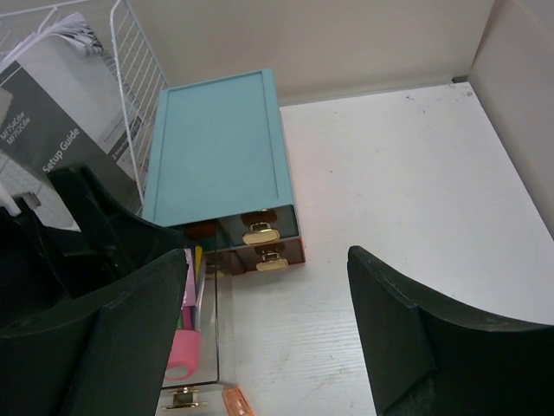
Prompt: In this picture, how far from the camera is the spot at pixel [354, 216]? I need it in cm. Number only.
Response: 49.3

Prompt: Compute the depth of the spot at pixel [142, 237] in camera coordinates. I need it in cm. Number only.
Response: 23.8

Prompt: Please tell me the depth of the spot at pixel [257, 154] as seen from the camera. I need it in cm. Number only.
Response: 38.7

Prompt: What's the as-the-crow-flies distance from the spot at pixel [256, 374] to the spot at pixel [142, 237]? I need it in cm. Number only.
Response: 24.5

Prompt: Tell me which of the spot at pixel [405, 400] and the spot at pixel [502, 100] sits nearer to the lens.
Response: spot at pixel [405, 400]

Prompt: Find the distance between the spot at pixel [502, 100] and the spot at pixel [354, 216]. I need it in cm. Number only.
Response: 30.3

